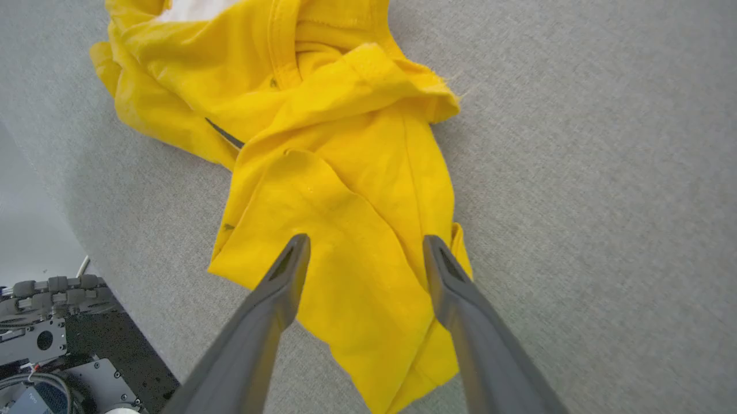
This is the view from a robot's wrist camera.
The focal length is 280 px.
Is the spot at pixel column 603, row 387 less than 300 mm from the camera? Yes or no?
Answer: yes
how far away is the spot at pixel column 73, row 94 from the camera in this shot
(in mm)
Answer: 225
How far away from the viewer does the spot at pixel column 162, row 188 sit, in mm?
Answer: 201
Depth reading at the spot at pixel column 167, row 225, in mm?
Answer: 196
How far is it from the spot at pixel column 73, row 94 over to the spot at pixel column 162, row 188, in mm?
Answer: 131
The spot at pixel column 621, row 272: more than 70 mm from the lens or not? Yes or no?
Answer: yes
